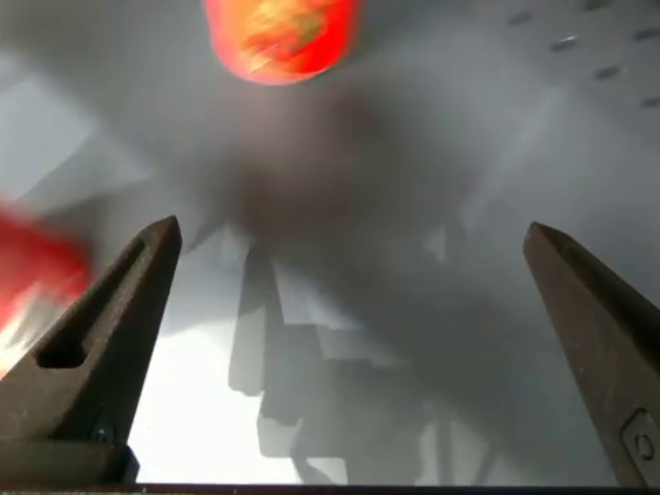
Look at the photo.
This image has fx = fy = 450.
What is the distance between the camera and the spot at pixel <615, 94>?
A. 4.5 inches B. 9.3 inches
B. 9.3 inches
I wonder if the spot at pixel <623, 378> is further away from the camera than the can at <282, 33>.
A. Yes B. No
B. No
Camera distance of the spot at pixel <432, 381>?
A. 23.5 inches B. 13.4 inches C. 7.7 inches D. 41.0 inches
C. 7.7 inches
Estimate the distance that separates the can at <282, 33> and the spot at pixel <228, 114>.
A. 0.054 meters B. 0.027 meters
A. 0.054 meters
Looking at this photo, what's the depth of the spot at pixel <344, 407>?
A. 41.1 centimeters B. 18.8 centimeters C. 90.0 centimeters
B. 18.8 centimeters
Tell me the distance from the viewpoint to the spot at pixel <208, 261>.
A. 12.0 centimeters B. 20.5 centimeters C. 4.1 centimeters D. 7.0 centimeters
B. 20.5 centimeters
